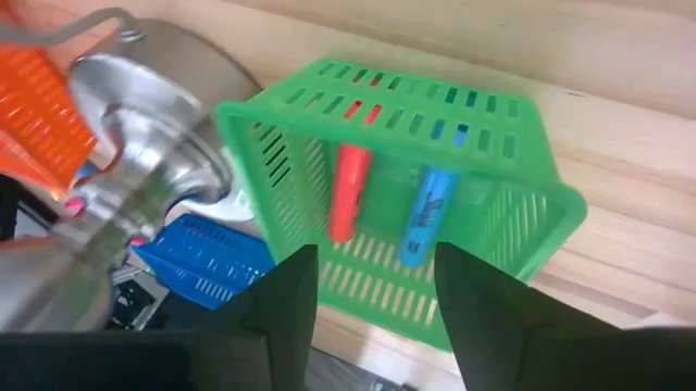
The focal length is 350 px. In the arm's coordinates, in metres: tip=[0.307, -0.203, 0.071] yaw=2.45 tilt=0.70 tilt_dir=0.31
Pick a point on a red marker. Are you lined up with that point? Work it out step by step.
Red marker: pixel (348, 194)
Spot straight below the gripper: (443, 113)
Gap right in the picture ≈ -0.033 m
Gap up in the picture ≈ -0.049 m
Picture right, in the arm's axes = (cos(yaw), sin(yaw)) = (cos(2.45), sin(2.45)) = (-0.770, 0.638)
Picture up, in the arm's axes = (-sin(yaw), cos(yaw)) = (-0.638, -0.770)
Move = gap right * picture right + gap up * picture up = -0.033 * (-0.770, 0.638) + (-0.049) * (-0.638, -0.770) = (0.057, 0.017) m
New position = tip + move = (0.307, -0.203) + (0.057, 0.017) = (0.364, -0.186) m
Length of the move = sqrt(0.057^2 + 0.017^2) = 0.059 m
Lined up (within 0.02 m)? 0.059 >= 0.02, so no
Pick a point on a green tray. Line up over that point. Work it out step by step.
Green tray: pixel (435, 163)
Spot straight below the gripper: (443, 113)
Gap right in the picture ≈ 0.008 m (as if seen from straight overhead; perspective puts the point's pixel left of the landing spot)
Gap up in the picture ≈ 0.028 m (as if seen from straight overhead; perspective puts the point's pixel below the landing spot)
Picture right, in the arm's axes = (cos(yaw), sin(yaw)) = (cos(2.45), sin(2.45)) = (-0.770, 0.638)
Picture up, in the arm's axes = (-sin(yaw), cos(yaw)) = (-0.638, -0.770)
Move = gap right * picture right + gap up * picture up = 0.008 * (-0.770, 0.638) + 0.028 * (-0.638, -0.770) = (-0.024, -0.016) m
New position = tip + move = (0.307, -0.203) + (-0.024, -0.016) = (0.283, -0.219) m
Length of the move = sqrt((-0.024)^2 + (-0.016)^2) = 0.029 m
Lined up to begin with (within 0.02 m)? 0.029 >= 0.02, so no
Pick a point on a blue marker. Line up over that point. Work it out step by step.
Blue marker: pixel (426, 217)
Spot straight below the gripper: (443, 113)
Gap right in the picture ≈ 0.009 m (as if seen from straight overhead; perspective puts the point's pixel left of the landing spot)
Gap up in the picture ≈ -0.048 m
Picture right, in the arm's axes = (cos(yaw), sin(yaw)) = (cos(2.45), sin(2.45)) = (-0.770, 0.638)
Picture up, in the arm's axes = (-sin(yaw), cos(yaw)) = (-0.638, -0.770)
Move = gap right * picture right + gap up * picture up = 0.009 * (-0.770, 0.638) + (-0.048) * (-0.638, -0.770) = (0.024, 0.043) m
New position = tip + move = (0.307, -0.203) + (0.024, 0.043) = (0.331, -0.160) m
Length of the move = sqrt(0.024^2 + 0.043^2) = 0.049 m
Lined up to begin with (within 0.02 m)? 0.049 >= 0.02, so no
